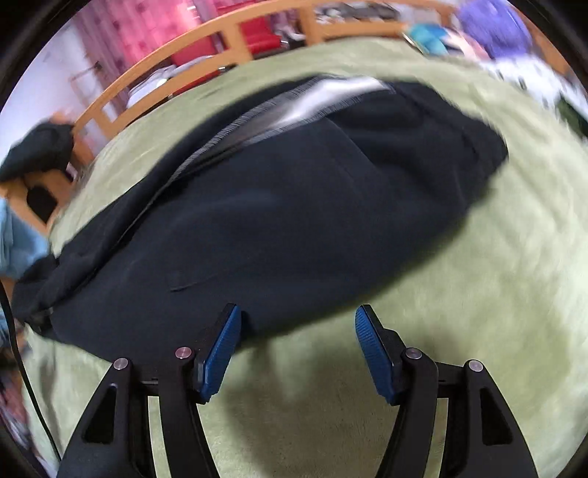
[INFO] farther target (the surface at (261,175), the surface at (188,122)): The surface at (188,122)
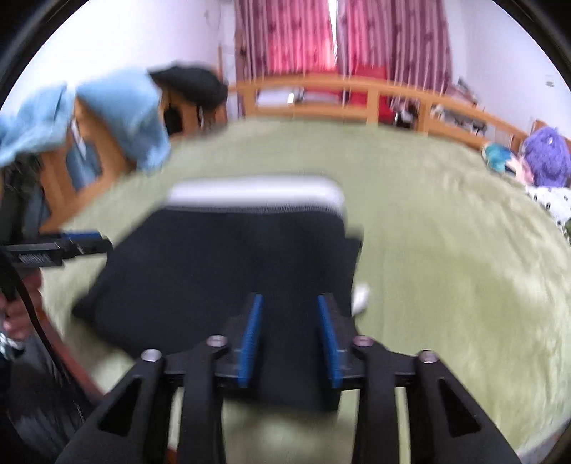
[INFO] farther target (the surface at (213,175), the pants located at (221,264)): The surface at (213,175)
